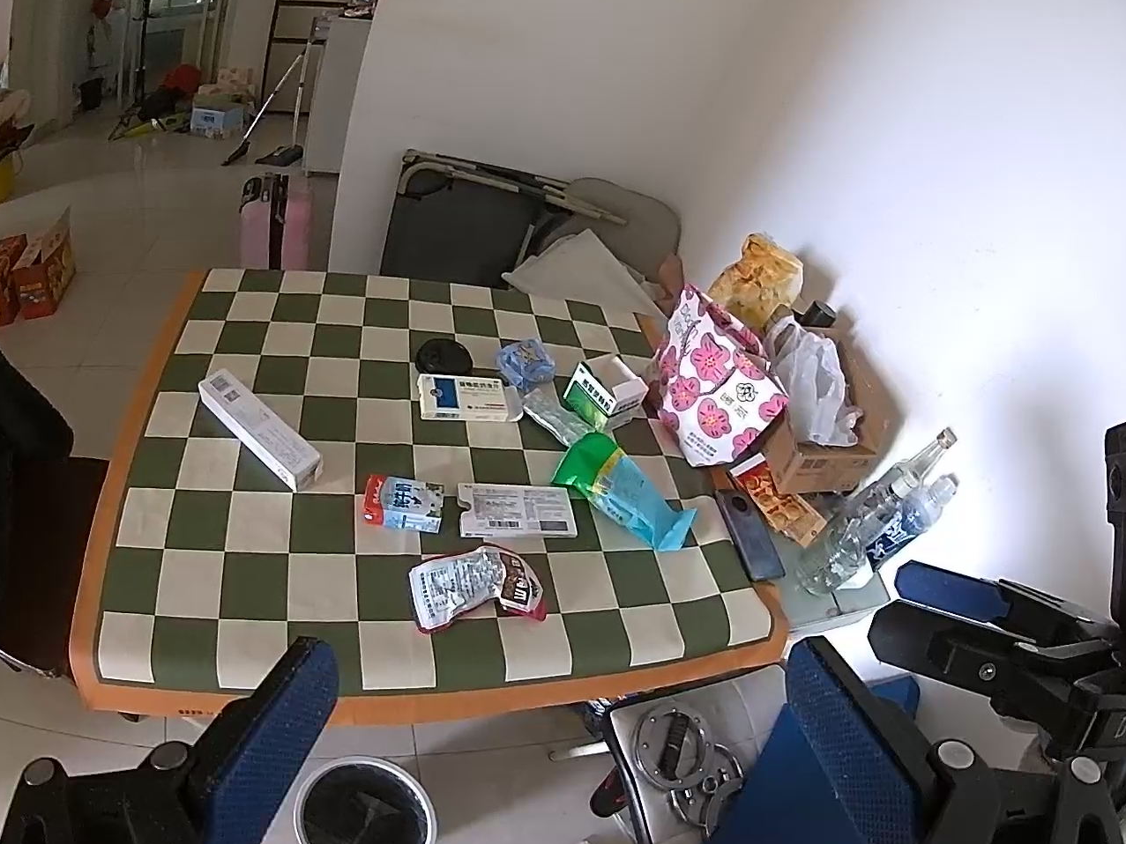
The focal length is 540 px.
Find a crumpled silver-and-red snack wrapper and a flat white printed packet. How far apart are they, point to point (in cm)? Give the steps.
Crumpled silver-and-red snack wrapper: pixel (474, 584), depth ≈ 52.8 cm
Flat white printed packet: pixel (518, 510), depth ≈ 62.8 cm
Difference in the image plane ≈ 7.7 cm
Depth difference = 62.8 - 52.8 = 10.0 cm
Total distance = sqrt(difference in the image plane^2 + depth difference^2) = sqrt(7.7^2 + 10.0^2) = 12.6 cm
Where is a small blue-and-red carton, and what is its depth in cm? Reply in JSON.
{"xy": [403, 504], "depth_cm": 55.4}
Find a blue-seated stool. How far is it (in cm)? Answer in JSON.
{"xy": [777, 834], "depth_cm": 62.2}
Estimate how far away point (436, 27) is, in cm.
92.2
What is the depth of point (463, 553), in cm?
57.5
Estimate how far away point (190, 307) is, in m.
0.644
